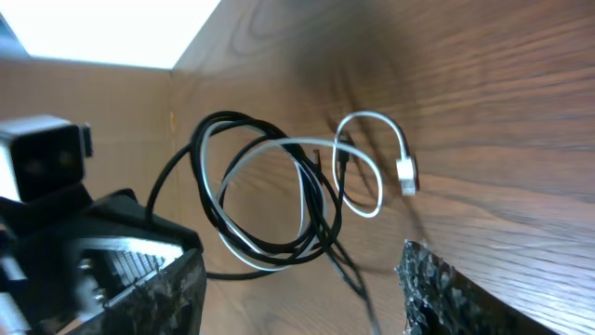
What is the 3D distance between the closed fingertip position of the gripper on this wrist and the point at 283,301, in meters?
0.38

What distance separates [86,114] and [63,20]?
0.971ft

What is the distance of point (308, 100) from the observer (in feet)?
1.15

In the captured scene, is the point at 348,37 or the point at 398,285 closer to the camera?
the point at 398,285

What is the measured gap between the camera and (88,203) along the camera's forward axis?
0.21 meters

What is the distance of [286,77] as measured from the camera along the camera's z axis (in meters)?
0.39

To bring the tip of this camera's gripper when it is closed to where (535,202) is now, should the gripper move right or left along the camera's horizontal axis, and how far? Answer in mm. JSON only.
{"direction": "right", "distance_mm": 138}

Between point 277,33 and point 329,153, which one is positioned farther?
point 277,33

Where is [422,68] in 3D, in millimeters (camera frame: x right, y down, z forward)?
(96, -73, 225)

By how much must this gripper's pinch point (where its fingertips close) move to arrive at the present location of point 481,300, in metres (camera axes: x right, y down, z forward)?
(0.038, -0.008, -0.035)

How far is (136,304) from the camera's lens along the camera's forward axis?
0.06m

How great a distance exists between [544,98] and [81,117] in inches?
39.57

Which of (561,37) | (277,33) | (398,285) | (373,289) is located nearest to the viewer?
(561,37)

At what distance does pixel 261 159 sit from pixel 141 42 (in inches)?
20.65

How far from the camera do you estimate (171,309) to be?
0.07 metres

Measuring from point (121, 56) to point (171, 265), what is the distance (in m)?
0.93

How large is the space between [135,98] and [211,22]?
449mm

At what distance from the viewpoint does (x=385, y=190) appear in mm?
263

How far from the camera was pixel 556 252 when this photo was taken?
0.17 m

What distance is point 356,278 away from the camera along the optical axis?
0.30m

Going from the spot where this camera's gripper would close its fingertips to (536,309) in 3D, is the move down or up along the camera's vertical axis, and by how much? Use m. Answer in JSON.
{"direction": "down", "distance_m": 0.049}

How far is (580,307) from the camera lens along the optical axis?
6.25 inches

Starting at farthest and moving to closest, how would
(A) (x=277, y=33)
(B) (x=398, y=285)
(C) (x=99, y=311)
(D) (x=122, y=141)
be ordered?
(D) (x=122, y=141) → (A) (x=277, y=33) → (B) (x=398, y=285) → (C) (x=99, y=311)

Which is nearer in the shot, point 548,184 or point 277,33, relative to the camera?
point 548,184

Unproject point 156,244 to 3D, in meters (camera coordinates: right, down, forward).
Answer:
(-0.077, 0.044, 0.168)

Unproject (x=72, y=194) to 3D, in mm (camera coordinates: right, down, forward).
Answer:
(-145, 18, 196)

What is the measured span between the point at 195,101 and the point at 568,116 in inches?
27.80
